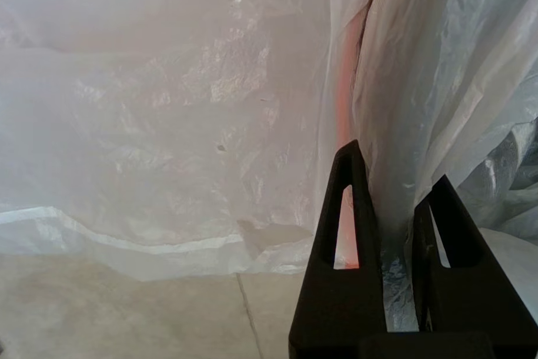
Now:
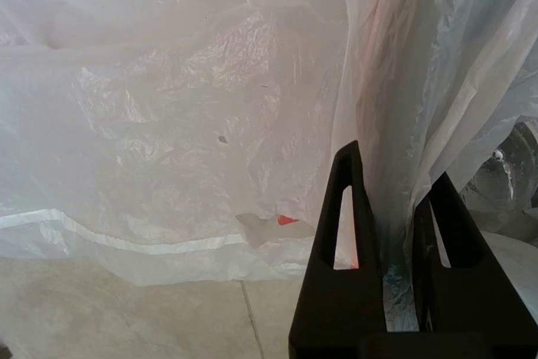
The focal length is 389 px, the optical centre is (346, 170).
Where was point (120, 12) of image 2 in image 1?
[116, 11]
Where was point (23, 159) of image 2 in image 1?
[21, 159]
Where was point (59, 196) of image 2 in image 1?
[57, 195]
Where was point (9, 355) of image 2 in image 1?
[0, 350]
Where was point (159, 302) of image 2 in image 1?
[154, 295]
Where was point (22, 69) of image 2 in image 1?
[17, 69]
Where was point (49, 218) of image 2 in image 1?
[46, 215]
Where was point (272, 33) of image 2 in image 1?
[270, 35]
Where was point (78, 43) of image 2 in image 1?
[74, 43]
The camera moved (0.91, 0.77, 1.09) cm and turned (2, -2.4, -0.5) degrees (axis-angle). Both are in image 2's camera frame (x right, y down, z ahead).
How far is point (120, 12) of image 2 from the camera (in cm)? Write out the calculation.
In image 1: (116, 11)
Lens distortion: small
With the camera's turn undone = (116, 11) rotated by (-2, 2.4, 0.5) degrees = (142, 28)
Disparity in x = 142 - 120 = 22 px
Pixels from centre = 142 - 346 = -204 px
Depth = (focal length · move right - pixels from centre · move ahead) / disparity = (389 · 0.91 - (-204) · 1.09) / 22 = (353.99 - (-222.36)) / 22 = 576.35 / 22 = 26.2 cm
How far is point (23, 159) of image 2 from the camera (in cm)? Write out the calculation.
In image 1: (21, 159)
Lens distortion: small
With the camera's turn undone = (21, 159) rotated by (-2, 2.4, 0.5) degrees = (48, 170)
Disparity in x = 48 - 23 = 25 px
Pixels from centre = 48 - 346 = -298 px
Depth = (focal length · move right - pixels from centre · move ahead) / disparity = (389 · 0.91 - (-298) · 1.09) / 25 = (353.99 - (-324.82)) / 25 = 678.81 / 25 = 27.2 cm
